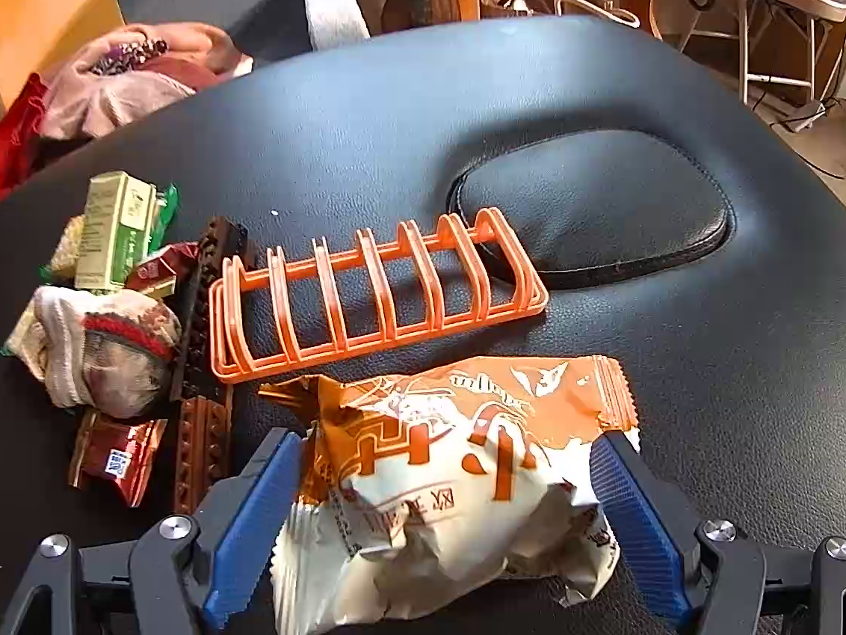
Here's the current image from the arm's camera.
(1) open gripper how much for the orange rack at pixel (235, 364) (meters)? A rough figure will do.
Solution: Roughly 0.05 m.
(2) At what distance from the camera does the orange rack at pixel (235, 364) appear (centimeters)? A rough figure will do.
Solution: That's 16 cm.
